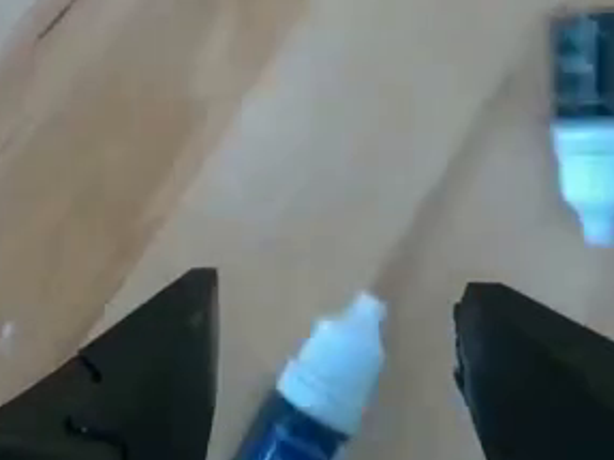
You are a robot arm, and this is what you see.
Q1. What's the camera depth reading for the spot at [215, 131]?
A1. 13.6 centimeters

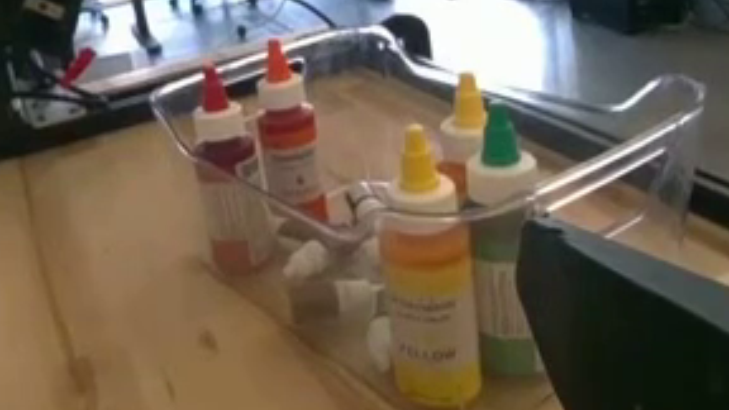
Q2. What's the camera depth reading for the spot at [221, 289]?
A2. 47.2 centimeters

